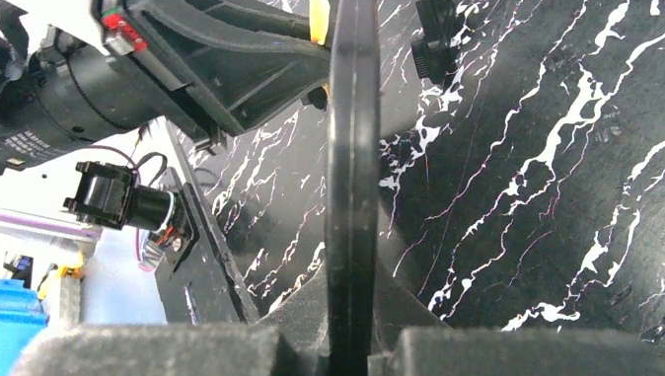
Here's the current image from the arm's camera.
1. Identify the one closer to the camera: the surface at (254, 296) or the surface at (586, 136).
The surface at (586, 136) is nearer.
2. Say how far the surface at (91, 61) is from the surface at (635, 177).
About 292mm apart.
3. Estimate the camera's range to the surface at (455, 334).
The surface at (455, 334) sits about 34mm away.
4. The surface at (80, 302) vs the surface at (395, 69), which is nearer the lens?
Should be the surface at (395, 69).
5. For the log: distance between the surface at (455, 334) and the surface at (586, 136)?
260mm or so.
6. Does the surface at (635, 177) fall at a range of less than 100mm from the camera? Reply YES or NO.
NO
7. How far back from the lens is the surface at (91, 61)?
Around 222mm.
